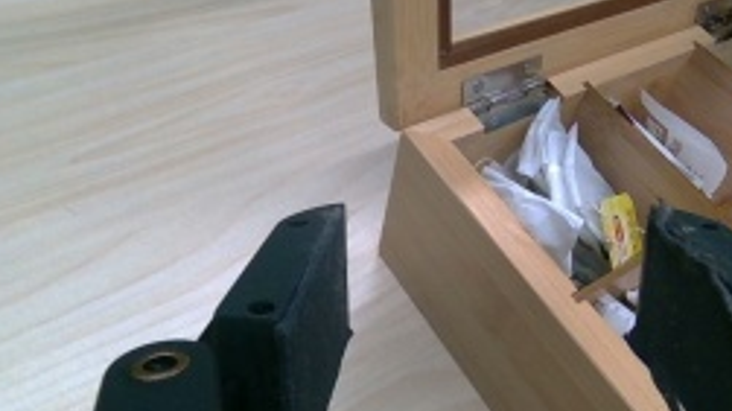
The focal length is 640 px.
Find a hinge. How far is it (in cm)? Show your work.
Pixel: (505, 91)
Opposite edges: (498, 71), (515, 121)
Span in the image = √((515 − 498)² + (121 − 71)²) = 53 px
Physical span ≈ 1.9 cm
Distance = focal length × physical span / span in the image = 640 × 1.9 / 53 = 22.9 cm
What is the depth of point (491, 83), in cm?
22.9
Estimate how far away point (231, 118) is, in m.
0.30
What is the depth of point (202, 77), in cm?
31.4
